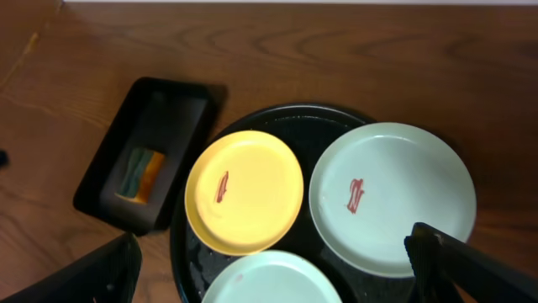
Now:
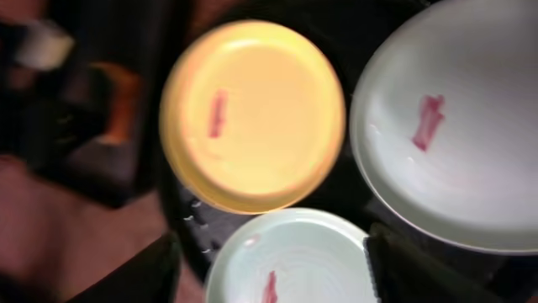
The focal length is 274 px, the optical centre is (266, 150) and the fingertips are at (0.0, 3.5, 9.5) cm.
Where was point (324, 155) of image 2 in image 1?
[291, 216]
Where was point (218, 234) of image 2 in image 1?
[211, 276]
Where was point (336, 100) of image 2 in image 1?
[300, 181]
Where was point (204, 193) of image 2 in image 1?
[205, 241]
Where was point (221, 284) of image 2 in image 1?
out of view
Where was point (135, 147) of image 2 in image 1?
[162, 204]
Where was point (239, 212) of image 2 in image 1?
[229, 255]
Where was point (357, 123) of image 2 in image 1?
[313, 194]
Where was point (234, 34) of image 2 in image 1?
[241, 138]
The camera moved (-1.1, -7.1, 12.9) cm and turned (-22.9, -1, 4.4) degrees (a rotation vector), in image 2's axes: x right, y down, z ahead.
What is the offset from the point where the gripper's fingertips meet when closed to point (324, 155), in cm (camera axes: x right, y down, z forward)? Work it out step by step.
In image 1: (291, 216)
Lens distortion: small
Corrected for the turn = (291, 216) rotated by (22.9, 1, -4.4) degrees = (296, 103)
Parallax in y = 103 - 155 = -52 px
Pixels from centre = 103 - 150 = -47 px
Depth = (focal length × move down - pixels from centre × move ahead) / parallax = (274 × (-7.1) - (-47) × 12.9) / (-52) = (-1945.4 - (-606.3)) / (-52) = -1339.1 / (-52) = 25.8 cm
Right of the camera = (x - centre x) × depth / focal length = (324 - 266) × 25.8 / 274 = 5.5 cm
Down from the camera = (y - centre y) × depth / focal length = (155 - 150) × 25.8 / 274 = 0.5 cm
Offset = (right, down, depth) - fingertips = (5.5, 0.5, 25.8) - (0.0, 3.5, 9.5) = (5.5, -3.0, 16.3) cm
Is that point where the fingertips would close? no
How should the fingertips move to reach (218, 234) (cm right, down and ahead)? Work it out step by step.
In image 1: (211, 276)
Lens distortion: small
Corrected for the turn = (211, 276) rotated by (22.9, 1, -4.4) degrees = (226, 162)
Parallax in y = 162 - 234 = -72 px
Pixels from centre = 162 - 150 = 12 px
Depth = (focal length × move down - pixels from centre × move ahead) / parallax = (274 × (-7.1) - 12 × 12.9) / (-72) = (-1945.4 - 154.8) / (-72) = -2100.2 / (-72) = 29.2 cm
Right of the camera = (x - centre x) × depth / focal length = (218 - 266) × 29.2 / 274 = -5.1 cm
Down from the camera = (y - centre y) × depth / focal length = (234 - 150) × 29.2 / 274 = 9.0 cm
Offset = (right, down, depth) - fingertips = (-5.1, 9.0, 29.2) - (0.0, 3.5, 9.5) = (-5.1, 5.5, 19.7) cm
Is that point where the fingertips would close? no
